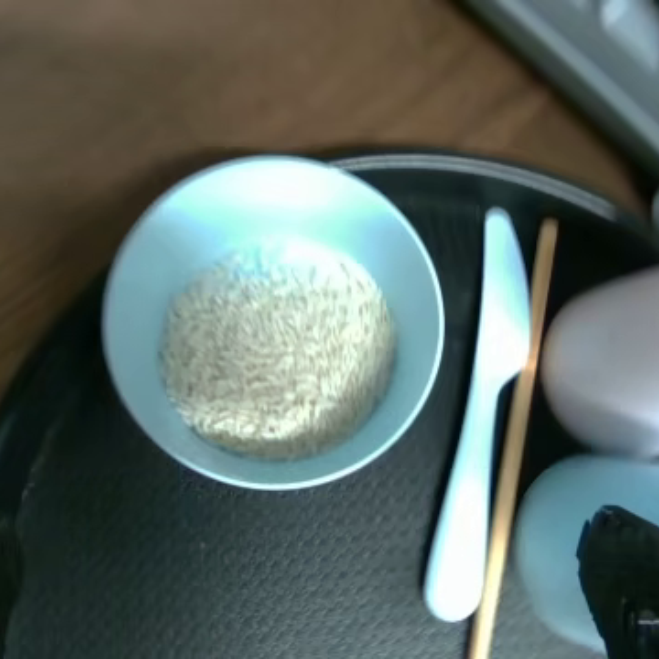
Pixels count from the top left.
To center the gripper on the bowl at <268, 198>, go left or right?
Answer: Left, as far as I can tell.
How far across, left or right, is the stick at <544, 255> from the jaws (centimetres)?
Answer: My estimate is 10.8 cm to the right.
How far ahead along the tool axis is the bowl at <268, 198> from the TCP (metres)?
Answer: 0.164 m forward.
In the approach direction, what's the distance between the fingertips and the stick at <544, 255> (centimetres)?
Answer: 18.2 cm.
